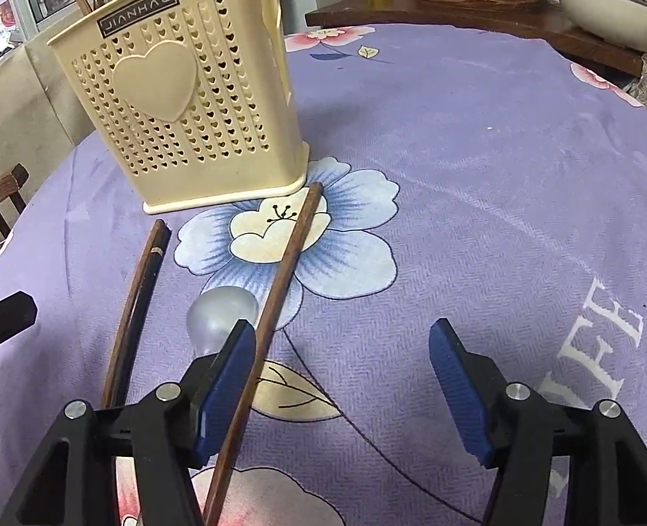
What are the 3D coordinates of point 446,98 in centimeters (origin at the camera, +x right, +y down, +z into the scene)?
(11.1, -14.8, 26.6)

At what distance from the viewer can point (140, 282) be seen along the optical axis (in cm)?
18.9

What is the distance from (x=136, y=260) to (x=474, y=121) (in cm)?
27.5

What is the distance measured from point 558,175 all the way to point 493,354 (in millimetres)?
137

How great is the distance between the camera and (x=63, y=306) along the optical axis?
0.196 m

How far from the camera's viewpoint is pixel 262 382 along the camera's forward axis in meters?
0.145

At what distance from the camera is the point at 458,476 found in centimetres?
10.2

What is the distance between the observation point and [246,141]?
0.633ft

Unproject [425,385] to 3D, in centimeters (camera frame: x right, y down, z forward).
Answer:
(4.1, 5.1, 12.8)

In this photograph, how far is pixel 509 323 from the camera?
0.132 metres

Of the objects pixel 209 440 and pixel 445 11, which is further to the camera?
pixel 445 11

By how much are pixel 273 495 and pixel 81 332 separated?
159mm

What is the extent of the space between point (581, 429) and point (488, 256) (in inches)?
4.36

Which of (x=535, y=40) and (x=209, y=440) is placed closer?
(x=209, y=440)

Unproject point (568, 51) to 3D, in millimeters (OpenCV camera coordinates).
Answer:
(462, -392, 422)

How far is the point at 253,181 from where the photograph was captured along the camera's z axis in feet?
0.714

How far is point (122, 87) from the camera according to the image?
15.5 centimetres

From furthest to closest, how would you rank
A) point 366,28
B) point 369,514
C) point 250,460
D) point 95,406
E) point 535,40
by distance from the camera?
point 366,28 → point 535,40 → point 95,406 → point 250,460 → point 369,514

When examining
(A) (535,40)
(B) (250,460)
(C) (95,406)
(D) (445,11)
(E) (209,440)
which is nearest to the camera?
(E) (209,440)

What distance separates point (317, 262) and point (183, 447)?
127 millimetres

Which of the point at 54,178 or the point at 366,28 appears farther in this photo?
the point at 366,28

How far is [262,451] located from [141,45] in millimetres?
207

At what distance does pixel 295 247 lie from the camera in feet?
0.609
